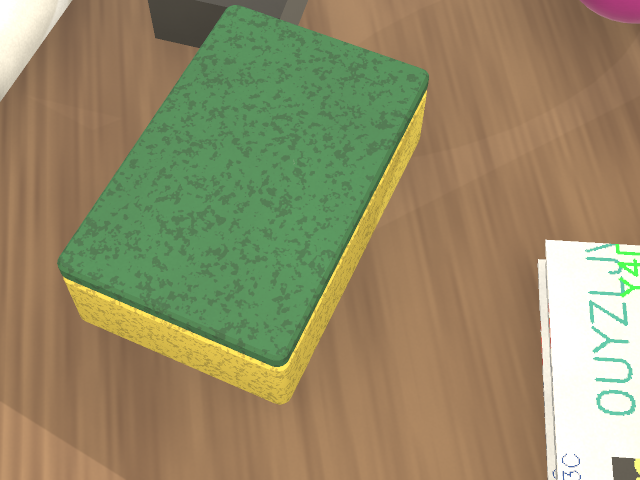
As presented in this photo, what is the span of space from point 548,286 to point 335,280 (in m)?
0.061

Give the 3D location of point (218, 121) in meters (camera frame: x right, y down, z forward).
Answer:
(-0.029, -0.034, 0.287)

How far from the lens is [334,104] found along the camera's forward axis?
291 mm

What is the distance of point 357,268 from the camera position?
301mm

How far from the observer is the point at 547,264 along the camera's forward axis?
0.287 m

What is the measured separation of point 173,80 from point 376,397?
5.12 inches

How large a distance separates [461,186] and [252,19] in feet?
0.272

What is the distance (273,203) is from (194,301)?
0.036 m

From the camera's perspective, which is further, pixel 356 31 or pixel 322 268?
pixel 356 31

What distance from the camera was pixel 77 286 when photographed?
269 mm

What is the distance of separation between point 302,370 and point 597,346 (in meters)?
0.081

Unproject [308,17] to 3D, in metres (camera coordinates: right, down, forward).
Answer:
(-0.004, -0.078, 0.351)

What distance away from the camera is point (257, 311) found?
25.7 centimetres

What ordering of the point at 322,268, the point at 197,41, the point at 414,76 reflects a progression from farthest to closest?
1. the point at 197,41
2. the point at 414,76
3. the point at 322,268

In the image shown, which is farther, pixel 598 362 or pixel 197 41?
pixel 197 41

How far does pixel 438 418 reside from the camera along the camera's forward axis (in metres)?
0.277

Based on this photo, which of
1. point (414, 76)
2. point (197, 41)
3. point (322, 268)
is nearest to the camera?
point (322, 268)

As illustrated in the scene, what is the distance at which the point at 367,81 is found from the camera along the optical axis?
0.968 feet

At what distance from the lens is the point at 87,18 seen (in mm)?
351

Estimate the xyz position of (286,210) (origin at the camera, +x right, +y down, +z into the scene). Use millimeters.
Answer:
(-9, -8, 272)

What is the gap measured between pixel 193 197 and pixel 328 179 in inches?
1.47

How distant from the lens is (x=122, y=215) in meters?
0.271
